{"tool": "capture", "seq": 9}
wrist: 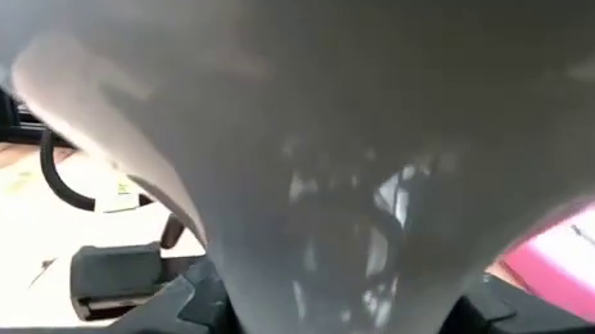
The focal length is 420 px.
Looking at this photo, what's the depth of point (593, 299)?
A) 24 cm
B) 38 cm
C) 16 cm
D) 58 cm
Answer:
A
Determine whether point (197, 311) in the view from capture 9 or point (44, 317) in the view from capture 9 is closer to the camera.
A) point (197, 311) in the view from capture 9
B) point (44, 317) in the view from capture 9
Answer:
A
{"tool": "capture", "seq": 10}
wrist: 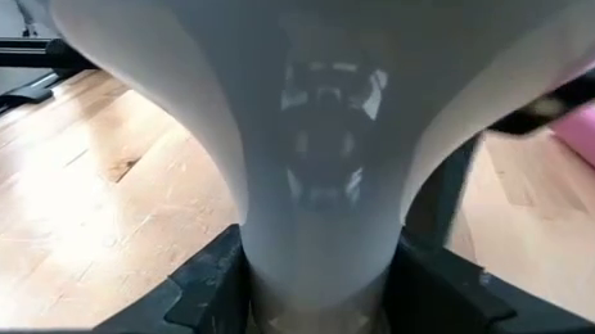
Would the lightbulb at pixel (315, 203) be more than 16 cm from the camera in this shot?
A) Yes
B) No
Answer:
B
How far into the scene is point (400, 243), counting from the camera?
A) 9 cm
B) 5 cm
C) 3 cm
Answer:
A
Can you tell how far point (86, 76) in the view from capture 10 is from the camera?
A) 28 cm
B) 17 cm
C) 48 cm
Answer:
C
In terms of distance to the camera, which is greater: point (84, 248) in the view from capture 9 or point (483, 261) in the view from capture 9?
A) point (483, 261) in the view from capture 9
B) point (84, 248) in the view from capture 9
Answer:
B
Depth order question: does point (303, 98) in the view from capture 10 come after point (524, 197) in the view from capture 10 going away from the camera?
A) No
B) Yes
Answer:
A
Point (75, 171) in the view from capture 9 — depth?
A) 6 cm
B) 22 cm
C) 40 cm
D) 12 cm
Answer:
C
